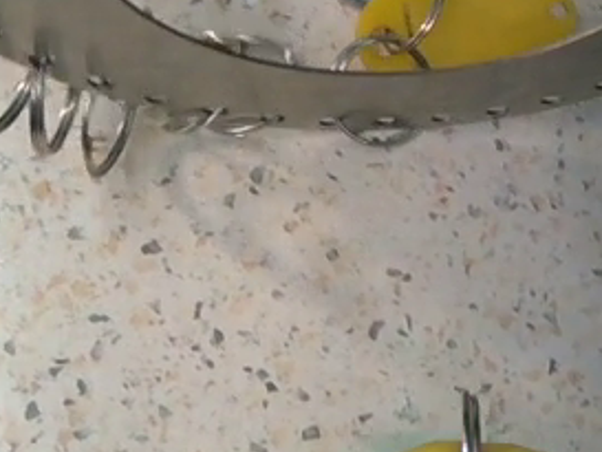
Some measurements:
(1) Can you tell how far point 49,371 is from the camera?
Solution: 17 centimetres
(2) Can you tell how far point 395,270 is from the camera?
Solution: 17 centimetres
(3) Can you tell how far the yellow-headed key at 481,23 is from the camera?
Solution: 18 centimetres
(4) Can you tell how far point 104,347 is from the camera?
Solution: 17 centimetres
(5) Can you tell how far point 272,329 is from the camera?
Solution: 17 centimetres
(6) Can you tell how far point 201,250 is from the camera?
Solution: 17 centimetres
